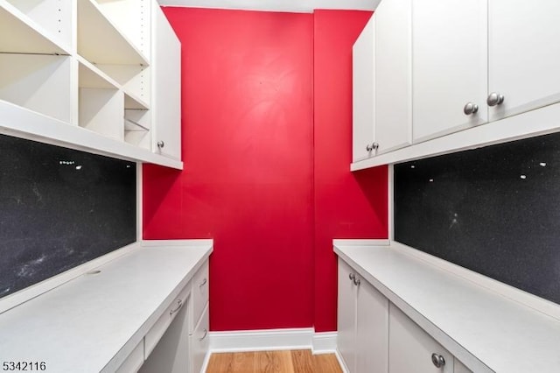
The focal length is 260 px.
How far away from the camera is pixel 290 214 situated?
2.00m

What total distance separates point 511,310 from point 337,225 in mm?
1121

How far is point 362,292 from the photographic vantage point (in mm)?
1458

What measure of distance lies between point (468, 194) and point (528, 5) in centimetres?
82

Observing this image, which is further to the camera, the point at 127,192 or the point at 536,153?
the point at 127,192

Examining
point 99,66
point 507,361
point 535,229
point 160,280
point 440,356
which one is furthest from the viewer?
point 99,66

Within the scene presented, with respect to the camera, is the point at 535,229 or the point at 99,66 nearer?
the point at 535,229

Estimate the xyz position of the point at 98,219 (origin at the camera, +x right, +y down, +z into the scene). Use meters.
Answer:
(-1.02, 0.18, 1.45)

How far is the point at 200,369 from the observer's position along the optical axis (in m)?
1.65

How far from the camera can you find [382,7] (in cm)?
147

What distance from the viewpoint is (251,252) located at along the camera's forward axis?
6.52 ft

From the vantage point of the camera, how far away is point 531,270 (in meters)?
0.96

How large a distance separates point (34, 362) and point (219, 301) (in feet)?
4.63

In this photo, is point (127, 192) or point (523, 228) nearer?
point (523, 228)

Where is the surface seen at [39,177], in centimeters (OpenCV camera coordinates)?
(-102, -4, 109)

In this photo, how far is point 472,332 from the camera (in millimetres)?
765

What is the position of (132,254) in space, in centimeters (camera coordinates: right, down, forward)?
(-98, 45, 171)

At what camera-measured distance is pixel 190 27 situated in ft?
6.38

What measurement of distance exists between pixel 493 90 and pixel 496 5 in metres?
0.25

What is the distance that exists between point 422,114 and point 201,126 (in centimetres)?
148

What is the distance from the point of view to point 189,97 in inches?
76.7

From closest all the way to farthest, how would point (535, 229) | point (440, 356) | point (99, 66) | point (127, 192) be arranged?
1. point (440, 356)
2. point (535, 229)
3. point (99, 66)
4. point (127, 192)

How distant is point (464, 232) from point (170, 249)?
71.4 inches
